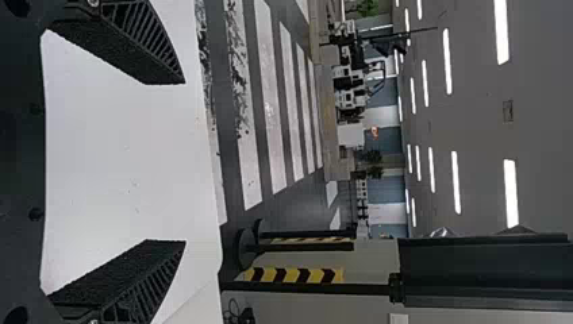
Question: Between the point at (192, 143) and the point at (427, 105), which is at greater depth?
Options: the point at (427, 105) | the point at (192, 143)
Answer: the point at (427, 105)

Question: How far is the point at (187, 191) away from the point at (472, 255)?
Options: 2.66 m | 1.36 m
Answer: 1.36 m

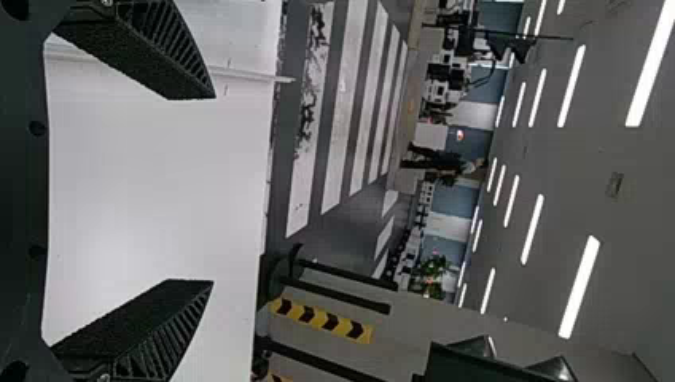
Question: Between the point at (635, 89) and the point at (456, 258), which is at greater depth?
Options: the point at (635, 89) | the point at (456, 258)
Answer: the point at (456, 258)

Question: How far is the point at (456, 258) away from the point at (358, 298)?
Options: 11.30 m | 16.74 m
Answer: 11.30 m

